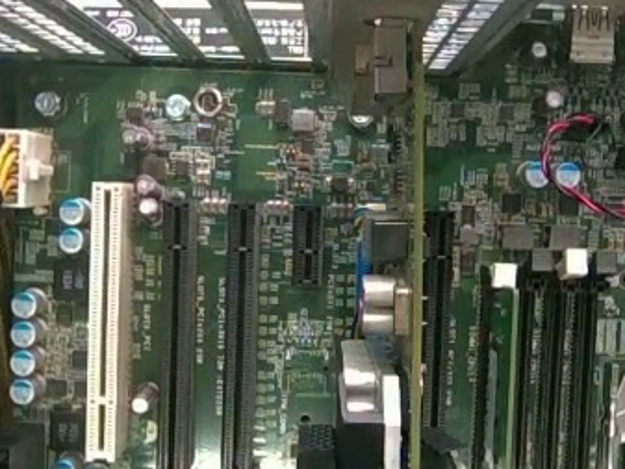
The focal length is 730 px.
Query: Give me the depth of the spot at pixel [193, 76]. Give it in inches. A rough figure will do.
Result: That's 9 inches.
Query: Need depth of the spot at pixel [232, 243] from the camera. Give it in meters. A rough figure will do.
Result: The depth is 0.23 meters.
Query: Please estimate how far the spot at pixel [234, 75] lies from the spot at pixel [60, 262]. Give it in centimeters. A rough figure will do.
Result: Approximately 8 centimeters.
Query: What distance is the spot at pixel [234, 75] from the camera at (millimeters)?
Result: The camera is 234 millimeters from the spot at pixel [234, 75].
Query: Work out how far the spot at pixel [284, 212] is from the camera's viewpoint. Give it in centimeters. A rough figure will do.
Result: I'd say 23 centimeters.
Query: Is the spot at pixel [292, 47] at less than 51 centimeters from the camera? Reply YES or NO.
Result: YES.
